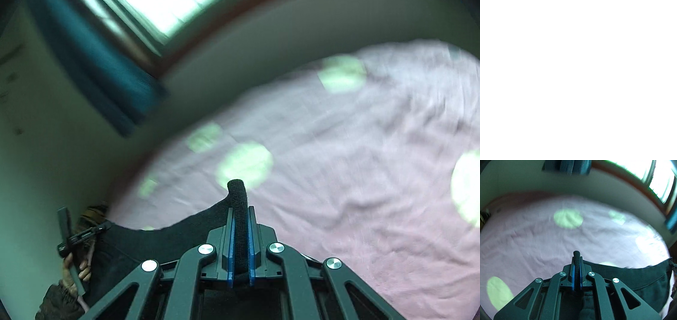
Operator: What is the depth value of the pink bedsheet located at 527,236? Tell me briefly.
Robot: From the viewpoint of this photo, the pink bedsheet located at 527,236 is 19.3 centimeters away.
Operator: What is the depth value of pixel 568,253? Tell me briefly.
Robot: From the viewpoint of this photo, pixel 568,253 is 19.6 centimeters away.
Operator: What is the depth value of pixel 585,203? Tell me briefly.
Robot: From the viewpoint of this photo, pixel 585,203 is 36.7 centimeters away.
